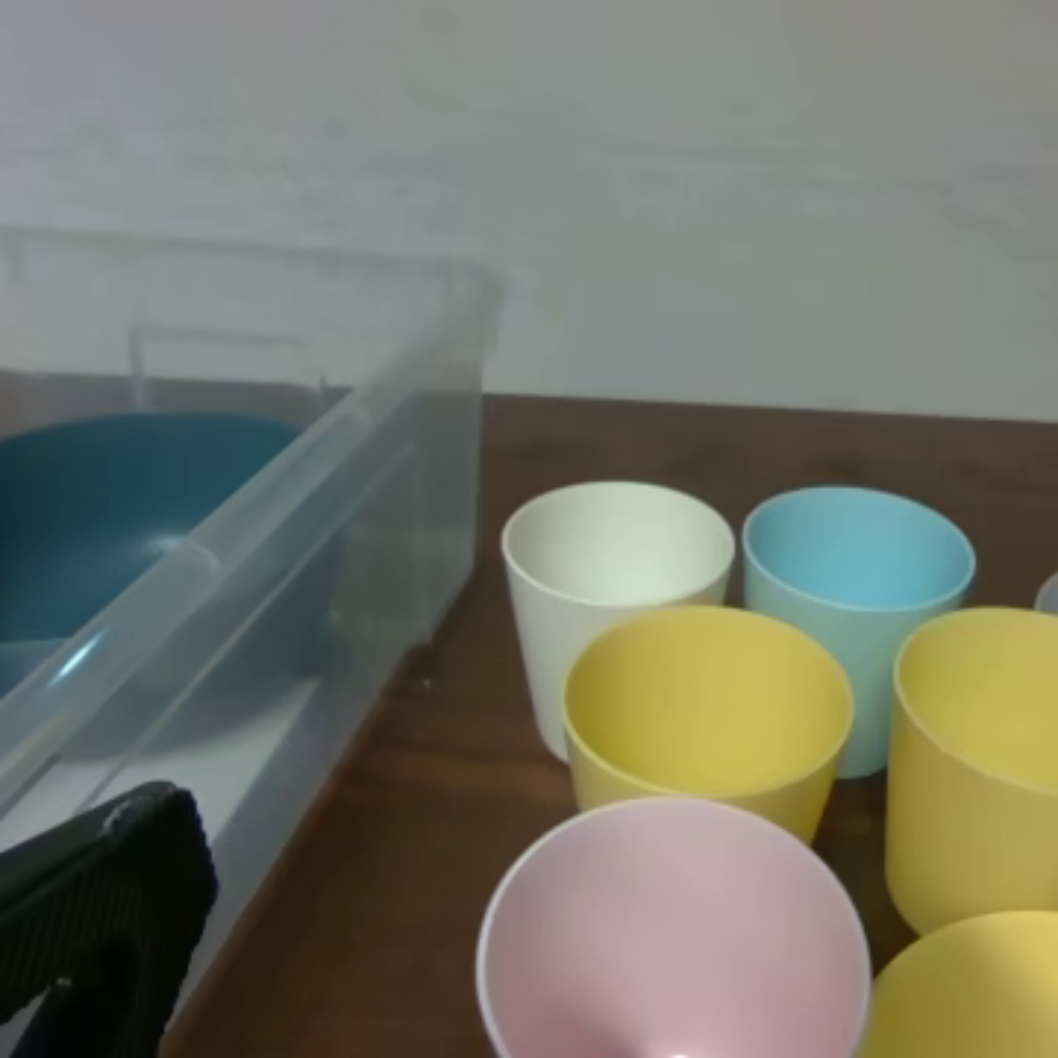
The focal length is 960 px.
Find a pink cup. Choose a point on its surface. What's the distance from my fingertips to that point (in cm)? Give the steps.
Where the fingertips would meet: at (647, 875), depth ≈ 9.5 cm
Pink cup: at (674, 941), depth ≈ 23.0 cm
Ahead = object depth − fingertip depth = 23.0 − 9.5 = 13.5 cm
Right of the fingertips ≈ 0.6 cm
Down from the fingertips ≈ 6.6 cm
Straight-line distance = √(ahead² + right² + down²) = √(13.5² + 0.6² + 6.6²) = 15.0 cm
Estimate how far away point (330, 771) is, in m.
0.334
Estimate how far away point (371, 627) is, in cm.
32.6
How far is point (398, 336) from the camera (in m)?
0.411
